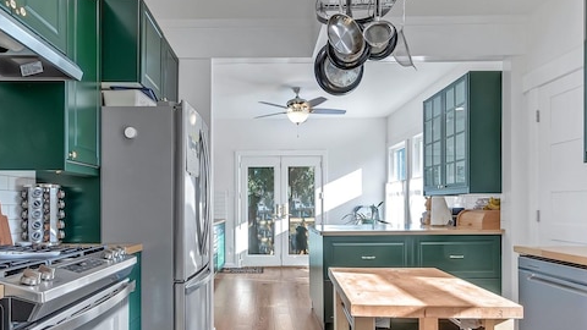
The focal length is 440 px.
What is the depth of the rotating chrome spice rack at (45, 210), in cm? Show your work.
Opposite edges: (41, 183), (41, 244)
Real span ≈ 33.9 cm
Span in pixels = 244 − 183 = 61 px
Distance = focal length × real span / span in pixels = 440 × 33.9 / 61 = 244.5 cm
